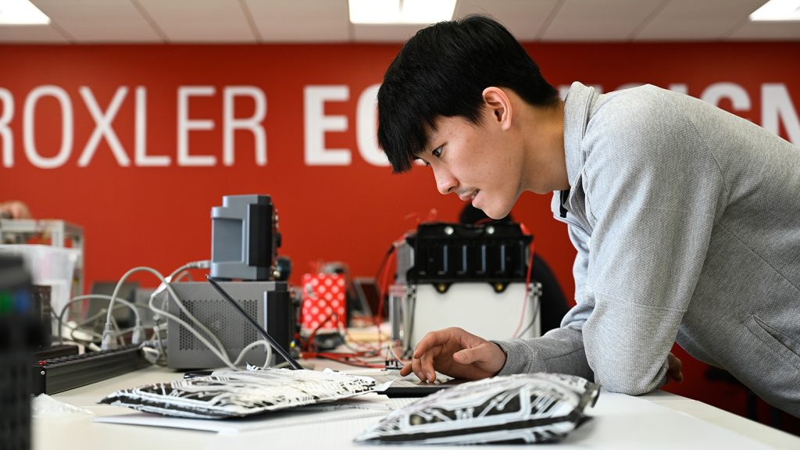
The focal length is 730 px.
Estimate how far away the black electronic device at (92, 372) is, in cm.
113.3
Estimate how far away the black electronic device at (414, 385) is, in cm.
94.9
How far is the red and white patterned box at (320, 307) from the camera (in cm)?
264.8
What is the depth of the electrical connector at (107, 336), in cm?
143.1
